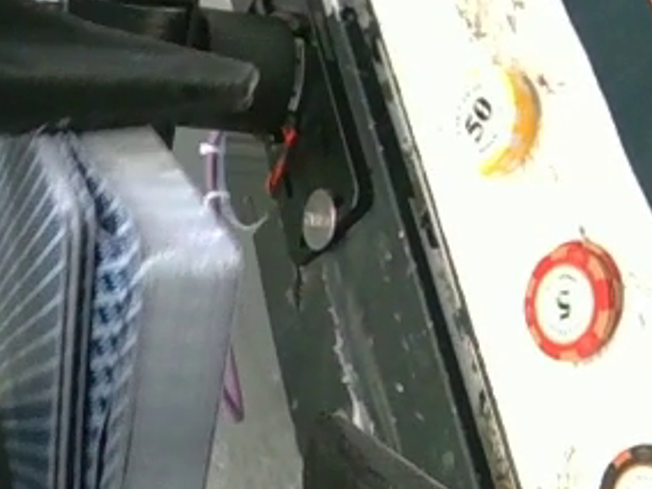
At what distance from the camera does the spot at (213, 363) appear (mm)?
About 106 mm

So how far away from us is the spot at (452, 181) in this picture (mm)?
About 435 mm

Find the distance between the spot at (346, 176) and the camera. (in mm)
About 494 mm

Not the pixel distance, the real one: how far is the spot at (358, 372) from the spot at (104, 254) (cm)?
About 38.5 cm

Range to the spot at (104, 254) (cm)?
About 10.5 cm

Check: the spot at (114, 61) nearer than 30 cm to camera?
Yes

